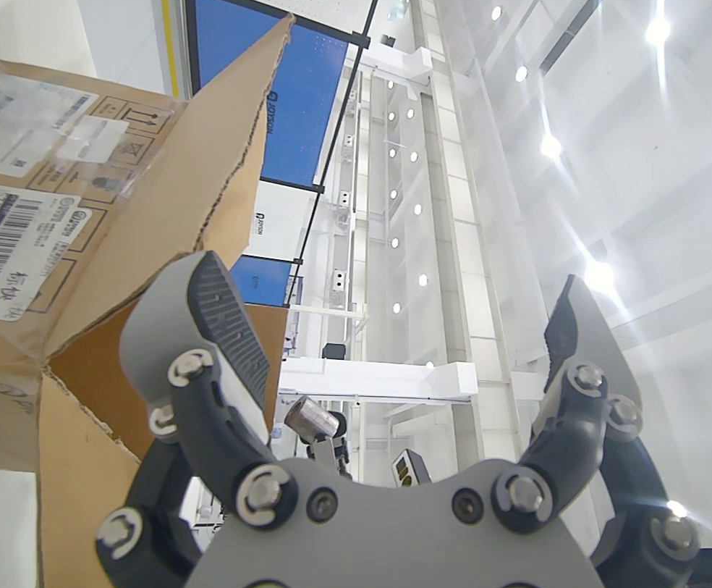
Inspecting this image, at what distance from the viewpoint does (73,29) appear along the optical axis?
0.347 m

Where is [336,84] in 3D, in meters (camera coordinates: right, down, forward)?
(-0.147, -1.490, 2.350)

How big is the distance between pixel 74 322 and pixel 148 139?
151 mm

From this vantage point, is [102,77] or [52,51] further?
[102,77]

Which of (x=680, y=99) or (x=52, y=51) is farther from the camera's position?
(x=680, y=99)

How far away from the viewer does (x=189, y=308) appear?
0.092 m

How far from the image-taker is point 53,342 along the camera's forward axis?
17.1 cm

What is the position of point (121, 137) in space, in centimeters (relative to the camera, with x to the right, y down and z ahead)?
(-16.8, -11.1, 24.9)

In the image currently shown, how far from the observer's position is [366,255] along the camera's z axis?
7415 mm

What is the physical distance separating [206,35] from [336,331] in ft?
18.745

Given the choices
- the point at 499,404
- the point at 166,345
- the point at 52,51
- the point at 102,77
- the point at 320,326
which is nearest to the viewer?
the point at 166,345

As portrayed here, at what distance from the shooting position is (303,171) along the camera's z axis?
10.240ft

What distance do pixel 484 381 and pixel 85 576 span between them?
20.331 ft

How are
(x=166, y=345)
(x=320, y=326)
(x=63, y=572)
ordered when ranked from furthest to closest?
(x=320, y=326)
(x=63, y=572)
(x=166, y=345)

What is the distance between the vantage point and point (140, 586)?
0.210 ft

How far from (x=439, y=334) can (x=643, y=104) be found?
4.581 m

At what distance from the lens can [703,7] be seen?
8.116 ft

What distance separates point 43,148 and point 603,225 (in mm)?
5707

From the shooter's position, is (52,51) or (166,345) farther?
(52,51)

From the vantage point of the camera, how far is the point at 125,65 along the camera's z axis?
1.662m

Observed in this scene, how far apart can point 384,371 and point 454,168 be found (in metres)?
4.172

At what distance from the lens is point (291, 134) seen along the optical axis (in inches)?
108.73

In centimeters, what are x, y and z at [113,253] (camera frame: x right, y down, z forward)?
(-12.2, -2.1, 18.2)
